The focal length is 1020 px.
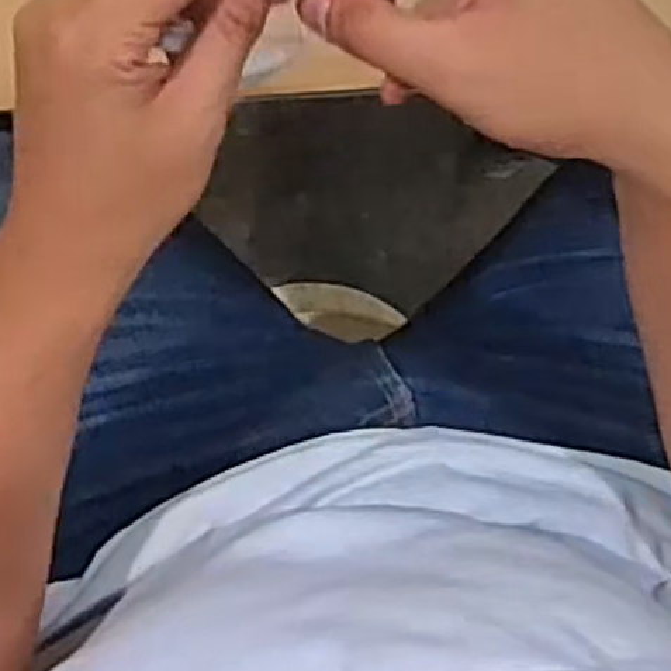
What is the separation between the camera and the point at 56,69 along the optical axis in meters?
0.306

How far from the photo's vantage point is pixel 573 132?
332 mm

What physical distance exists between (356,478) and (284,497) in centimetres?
3.3

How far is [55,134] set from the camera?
0.317 metres

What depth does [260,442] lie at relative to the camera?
0.492 meters

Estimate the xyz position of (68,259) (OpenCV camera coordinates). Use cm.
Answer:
(-9.0, -2.6, 33.5)

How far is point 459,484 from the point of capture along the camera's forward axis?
1.500 ft

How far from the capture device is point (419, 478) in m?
0.458

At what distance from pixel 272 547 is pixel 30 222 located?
15.8 cm

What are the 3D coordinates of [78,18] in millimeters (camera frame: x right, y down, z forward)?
(-80, -98, 301)

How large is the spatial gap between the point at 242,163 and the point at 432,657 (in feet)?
3.094

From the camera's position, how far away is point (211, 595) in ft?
1.311

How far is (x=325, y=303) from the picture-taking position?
1.288m

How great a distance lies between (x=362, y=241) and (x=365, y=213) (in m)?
0.037

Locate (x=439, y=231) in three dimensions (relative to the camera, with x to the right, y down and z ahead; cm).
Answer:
(12.9, -13.3, 129.0)

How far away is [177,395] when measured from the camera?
500 millimetres

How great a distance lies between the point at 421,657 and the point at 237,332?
0.217 meters
